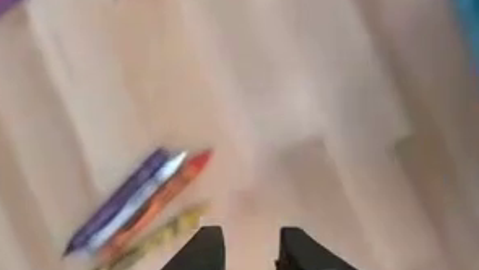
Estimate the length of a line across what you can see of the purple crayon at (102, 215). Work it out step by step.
Actual size ≈ 9.3 cm
Edge pixels: (65, 254), (166, 150)
Apparent size = √((166 - 65)² + (254 - 150)²) = 145 px
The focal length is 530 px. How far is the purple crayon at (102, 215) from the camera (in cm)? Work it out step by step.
Depth = focal length · actual size / apparent size = 530 · 9.3 / 145 = 34.0 cm
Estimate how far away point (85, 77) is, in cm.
32.1
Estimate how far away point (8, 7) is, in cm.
33.0
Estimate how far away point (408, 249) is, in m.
0.283
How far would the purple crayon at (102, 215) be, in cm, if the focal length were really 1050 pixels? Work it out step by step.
Depth = focal length · actual size / apparent size = 1050 · 9.3 / 145 = 67.3 cm
